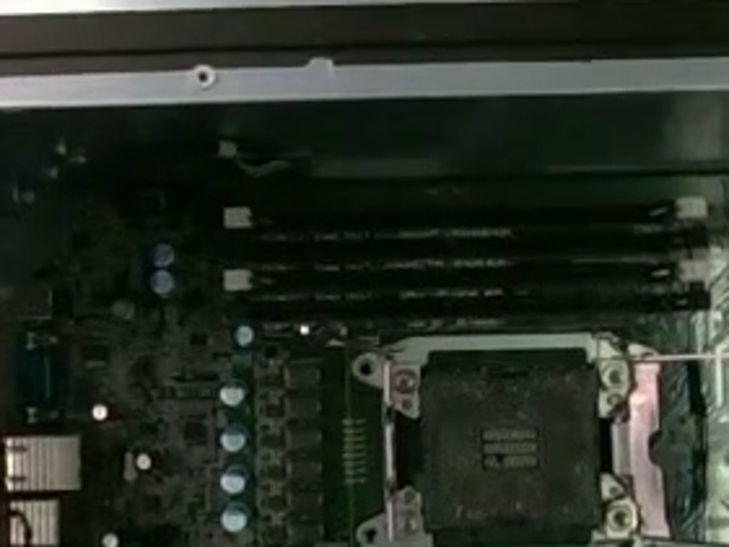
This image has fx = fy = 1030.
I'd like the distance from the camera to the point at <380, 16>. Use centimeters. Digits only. 20.2
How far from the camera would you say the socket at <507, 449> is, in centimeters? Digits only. 34.3
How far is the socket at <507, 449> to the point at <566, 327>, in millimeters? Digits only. 45
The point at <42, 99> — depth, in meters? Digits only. 0.200
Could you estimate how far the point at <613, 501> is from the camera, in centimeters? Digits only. 33.8
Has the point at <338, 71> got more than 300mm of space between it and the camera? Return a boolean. False
